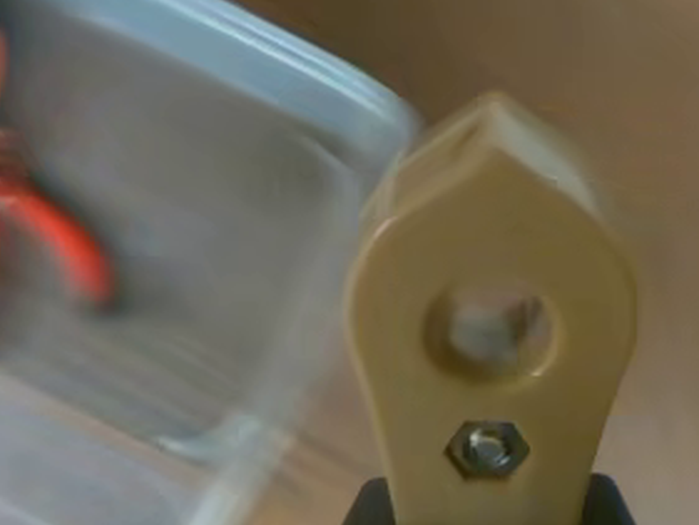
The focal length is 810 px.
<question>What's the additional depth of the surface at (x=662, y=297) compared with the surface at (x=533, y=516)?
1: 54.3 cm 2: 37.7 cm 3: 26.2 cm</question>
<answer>3</answer>
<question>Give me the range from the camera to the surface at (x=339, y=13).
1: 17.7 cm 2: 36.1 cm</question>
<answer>2</answer>
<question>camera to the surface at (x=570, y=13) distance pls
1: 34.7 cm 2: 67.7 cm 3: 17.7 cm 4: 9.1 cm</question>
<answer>1</answer>
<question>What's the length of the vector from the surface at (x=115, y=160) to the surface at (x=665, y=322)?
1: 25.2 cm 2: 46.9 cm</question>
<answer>1</answer>
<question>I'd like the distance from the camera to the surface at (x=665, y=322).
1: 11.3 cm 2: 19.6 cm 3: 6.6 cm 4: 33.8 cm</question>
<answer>4</answer>
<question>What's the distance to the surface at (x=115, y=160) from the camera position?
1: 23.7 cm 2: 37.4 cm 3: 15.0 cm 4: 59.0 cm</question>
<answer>2</answer>
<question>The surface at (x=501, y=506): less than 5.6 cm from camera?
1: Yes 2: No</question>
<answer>2</answer>
